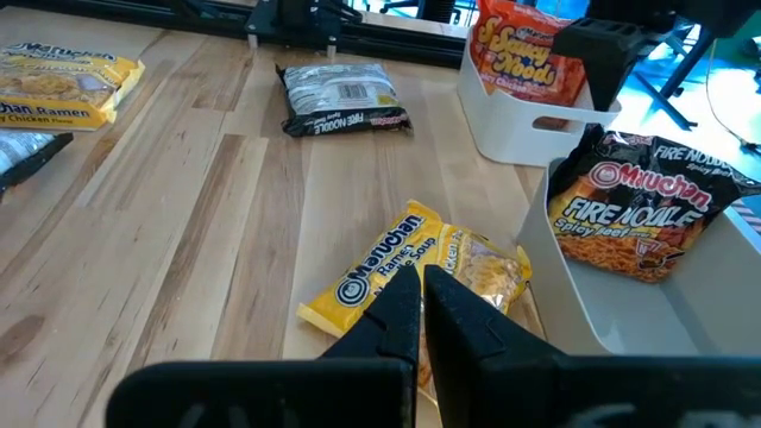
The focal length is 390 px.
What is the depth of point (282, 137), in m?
0.40
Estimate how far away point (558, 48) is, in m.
0.30
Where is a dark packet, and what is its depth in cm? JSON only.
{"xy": [642, 214], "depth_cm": 30.2}
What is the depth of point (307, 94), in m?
0.42
